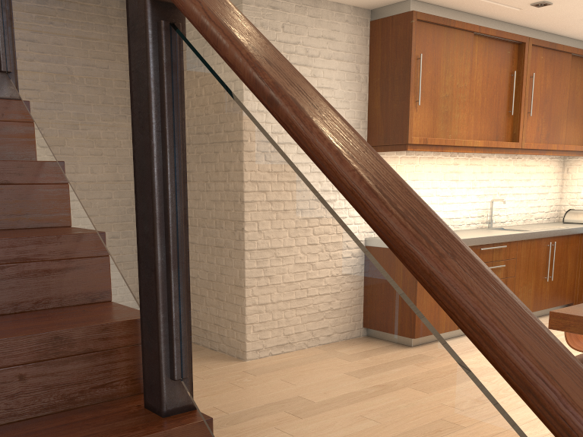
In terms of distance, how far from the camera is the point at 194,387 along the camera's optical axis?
137 centimetres

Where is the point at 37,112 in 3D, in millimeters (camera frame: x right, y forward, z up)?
(-733, 1949, 303)

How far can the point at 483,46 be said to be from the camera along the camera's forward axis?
6279 millimetres

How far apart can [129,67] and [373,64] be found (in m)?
4.64

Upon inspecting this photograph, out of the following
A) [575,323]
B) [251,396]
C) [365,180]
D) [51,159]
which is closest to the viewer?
[365,180]

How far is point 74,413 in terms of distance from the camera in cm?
143

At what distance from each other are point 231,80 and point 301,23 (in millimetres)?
735

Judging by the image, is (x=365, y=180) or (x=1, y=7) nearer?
(x=365, y=180)

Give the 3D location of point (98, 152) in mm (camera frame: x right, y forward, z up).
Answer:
(-475, 1655, 160)

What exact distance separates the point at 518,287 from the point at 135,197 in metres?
5.75

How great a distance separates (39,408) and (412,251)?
98 cm

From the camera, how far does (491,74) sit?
6.38 meters

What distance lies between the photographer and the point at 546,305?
692 centimetres

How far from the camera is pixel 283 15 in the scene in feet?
17.3

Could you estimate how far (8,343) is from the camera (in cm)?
136

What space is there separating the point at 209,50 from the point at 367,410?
15.5 feet

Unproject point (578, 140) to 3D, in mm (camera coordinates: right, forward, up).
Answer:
(3095, 7493, 813)

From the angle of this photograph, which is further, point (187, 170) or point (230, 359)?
point (187, 170)

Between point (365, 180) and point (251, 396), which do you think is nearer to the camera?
point (365, 180)

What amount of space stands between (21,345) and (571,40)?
7.00 metres

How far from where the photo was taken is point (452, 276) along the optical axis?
0.82m

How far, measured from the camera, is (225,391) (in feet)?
4.19

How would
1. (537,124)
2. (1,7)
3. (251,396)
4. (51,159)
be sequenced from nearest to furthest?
1. (251,396)
2. (1,7)
3. (51,159)
4. (537,124)
